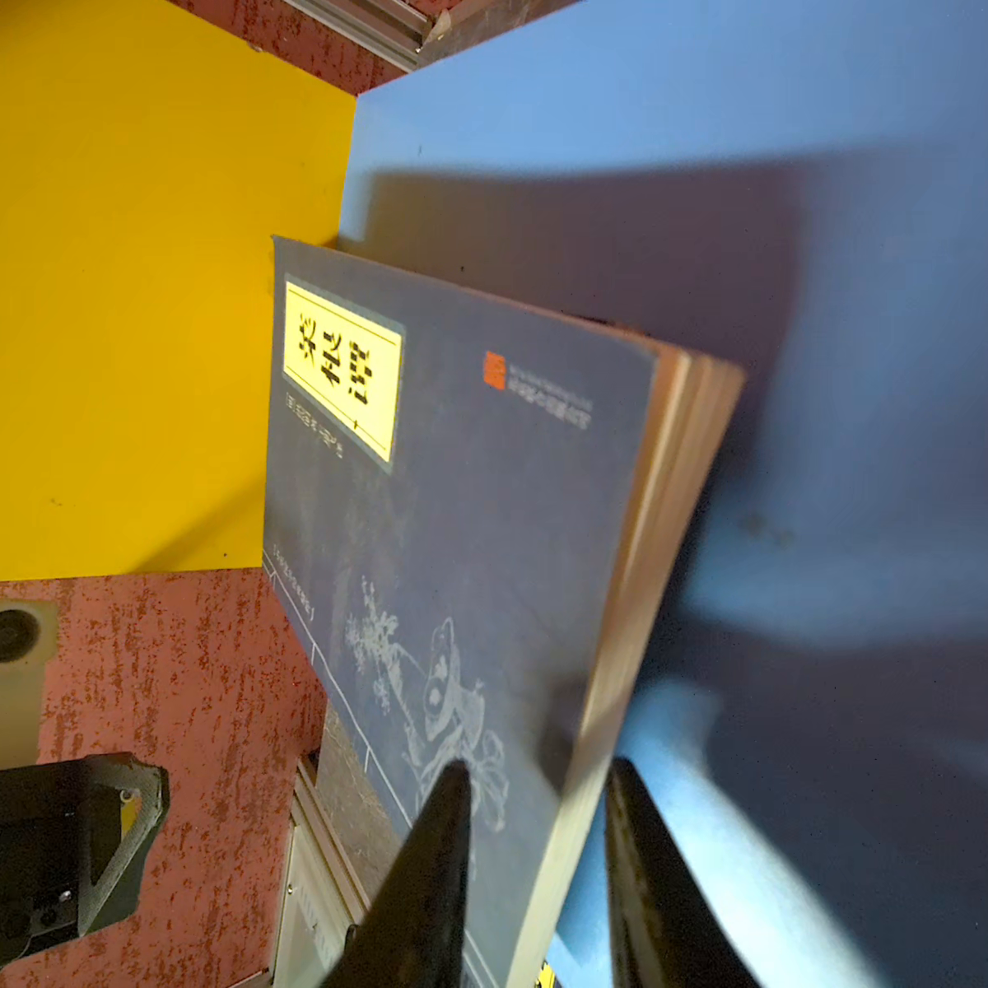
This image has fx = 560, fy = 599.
If someone wrongly assumed the book near x=496, y=440 and the yellow title label near x=342, y=351 were equally far from the camera, would they overestimate or underestimate how big the yellow title label near x=342, y=351 is compared with the book near x=496, y=440?
a) underestimate
b) overestimate
a
In a list sorted by decreasing x-coordinate, would an object exactly at the image centre come after or before the yellow title label near x=342, y=351?
a) before
b) after
a
